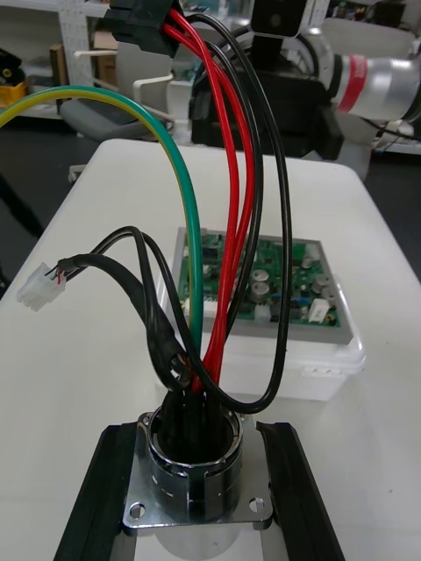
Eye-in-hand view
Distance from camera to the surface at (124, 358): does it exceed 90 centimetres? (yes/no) No.
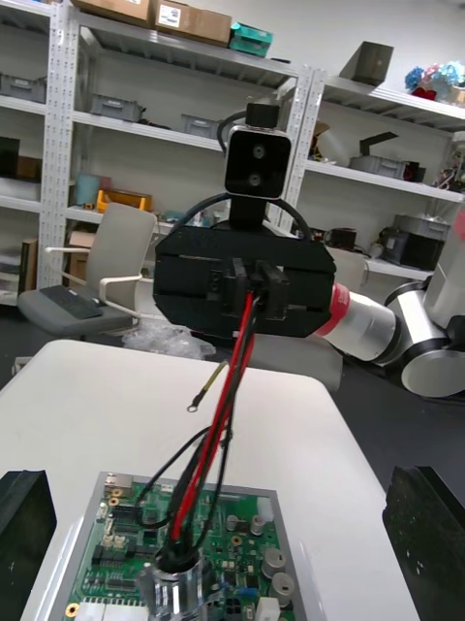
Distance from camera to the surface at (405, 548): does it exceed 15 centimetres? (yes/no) No.
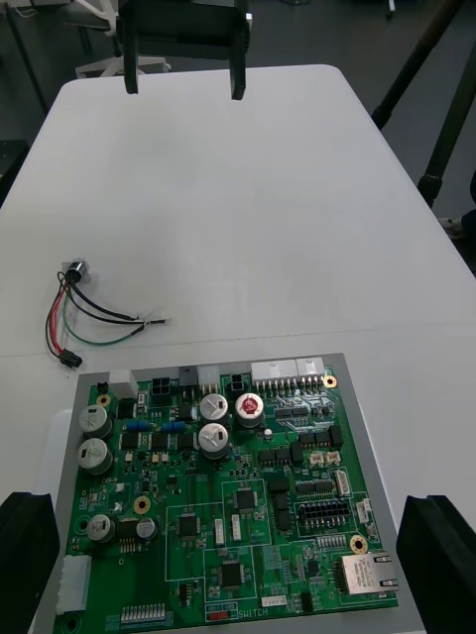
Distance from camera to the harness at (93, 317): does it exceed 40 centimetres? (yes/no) Yes.
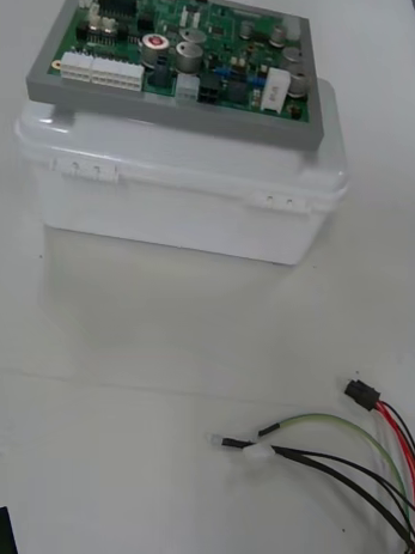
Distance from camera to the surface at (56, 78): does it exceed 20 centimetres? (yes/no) Yes.
